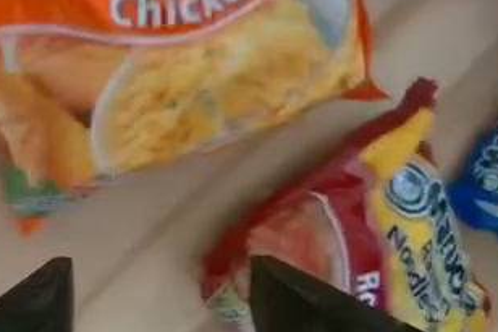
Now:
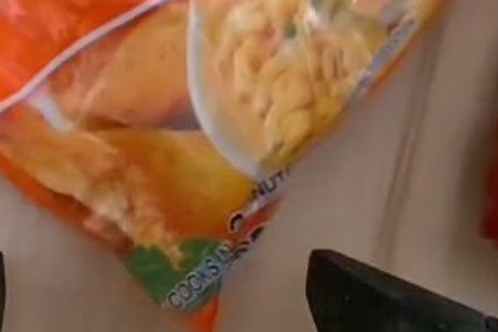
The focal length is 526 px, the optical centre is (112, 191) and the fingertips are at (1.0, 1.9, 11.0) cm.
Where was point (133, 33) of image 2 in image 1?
[87, 45]
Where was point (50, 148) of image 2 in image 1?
out of view
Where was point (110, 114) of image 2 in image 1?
[46, 83]
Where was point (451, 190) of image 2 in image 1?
[210, 224]
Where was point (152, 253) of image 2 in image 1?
[19, 172]
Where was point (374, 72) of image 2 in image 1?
[206, 148]
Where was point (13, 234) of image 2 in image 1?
out of view
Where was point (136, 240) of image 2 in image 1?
[14, 160]
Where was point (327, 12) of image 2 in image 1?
[201, 103]
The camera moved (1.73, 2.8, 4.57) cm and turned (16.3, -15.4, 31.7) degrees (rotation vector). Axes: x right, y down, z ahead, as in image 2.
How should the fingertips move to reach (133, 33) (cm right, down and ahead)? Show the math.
Same point in image 1: (87, 45)
Lens distortion: small
With the camera's turn undone = (87, 45) rotated by (-16.3, 15.4, -31.7) degrees = (191, 187)
Shift in y = 187 - 33 = 154 px
Pixels from centre = 187 - 191 = -4 px
Depth = (focal length * move down - pixels from centre * move ahead) / shift = (526 * 2.8 - (-4) * 4.57) / 154 = (1472.8 - (-18.28)) / 154 = 1491.08 / 154 = 9.7 cm
Right of the camera = (x - centre x) * depth / focal length = (133 - 112) * 9.7 / 526 = 0.4 cm
Down from the camera = (y - centre y) * depth / focal length = (33 - 191) * 9.7 / 526 = -2.9 cm
Offset = (right, down, depth) - fingertips = (0.4, -2.9, 9.7) - (1.0, 1.9, 11.0) = (-0.6, -4.8, -1.3) cm
Would closing now pinch that exact spot? no
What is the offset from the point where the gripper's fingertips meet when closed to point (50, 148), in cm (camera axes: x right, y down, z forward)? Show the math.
Same point in image 1: out of view, so can't triangulate
Depth by eye: about 9.4 cm
Right of the camera = (x - centre x) * depth / focal length = (50 - 112) * 9.4 / 526 = -1.1 cm
Down from the camera = (y - centre y) * depth / focal length = (148 - 191) * 9.4 / 526 = -0.8 cm
Offset = (right, down, depth) - fingertips = (-1.1, -0.8, 9.4) - (1.0, 1.9, 11.0) = (-2.1, -2.7, -1.6) cm
Would closing now pinch that exact spot? no
